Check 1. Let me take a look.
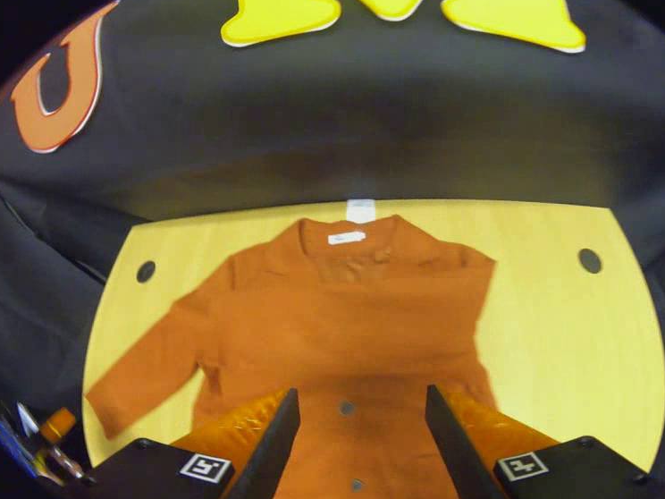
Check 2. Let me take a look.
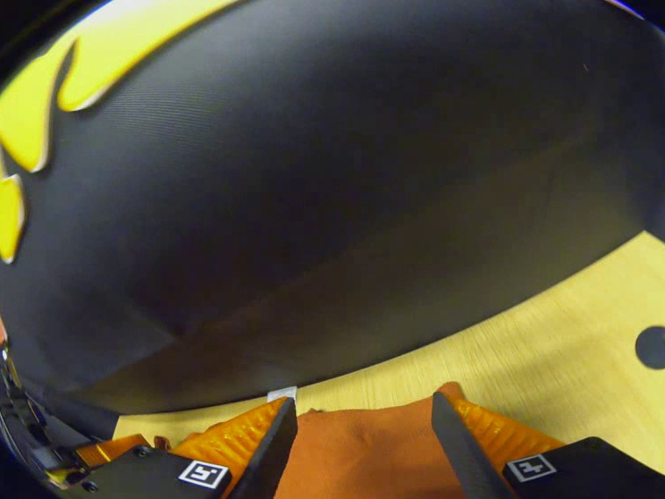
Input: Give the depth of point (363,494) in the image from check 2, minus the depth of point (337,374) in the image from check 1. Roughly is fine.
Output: -17 cm
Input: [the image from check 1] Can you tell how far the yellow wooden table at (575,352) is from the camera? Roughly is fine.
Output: 28 cm
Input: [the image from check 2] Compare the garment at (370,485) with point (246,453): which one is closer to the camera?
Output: point (246,453)
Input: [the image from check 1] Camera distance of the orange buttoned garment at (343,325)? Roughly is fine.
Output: 36 cm
